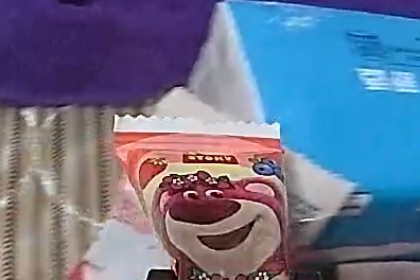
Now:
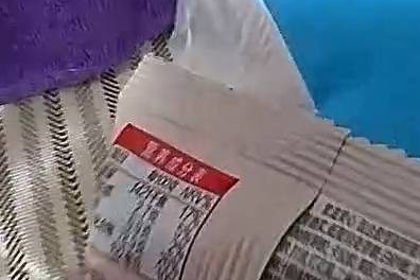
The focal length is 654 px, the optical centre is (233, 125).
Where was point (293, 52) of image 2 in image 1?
[259, 99]
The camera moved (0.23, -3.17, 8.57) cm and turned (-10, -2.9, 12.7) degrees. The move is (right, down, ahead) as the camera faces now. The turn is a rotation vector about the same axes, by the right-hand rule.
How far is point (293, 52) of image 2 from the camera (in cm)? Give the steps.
In image 1: (259, 99)
Lens distortion: small
Without the rotation = (259, 99) rotated by (10, 2.9, -12.7) degrees = (274, -26)
Disparity in y = -26 − 52 = -78 px
Pixels from centre = -26 − 125 = -151 px
Depth = (focal length × move down − pixels from centre × move ahead) / disparity = (654 × (-3.17) − (-151) × 8.57) / (-78) = (-2073.18 − (-1294.07)) / (-78) = -779.11 / (-78) = 10.0 cm
